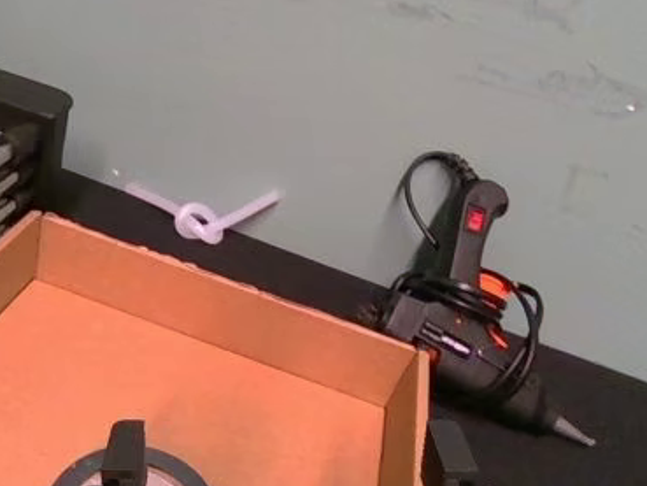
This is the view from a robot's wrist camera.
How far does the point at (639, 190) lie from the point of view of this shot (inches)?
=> 14.8 inches
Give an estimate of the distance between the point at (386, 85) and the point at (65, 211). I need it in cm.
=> 20.2 centimeters
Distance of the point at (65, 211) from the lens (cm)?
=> 40.4 centimeters
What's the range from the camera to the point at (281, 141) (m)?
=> 0.399 meters
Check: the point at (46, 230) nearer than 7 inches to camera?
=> No
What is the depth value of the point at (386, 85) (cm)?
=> 37.1 centimeters
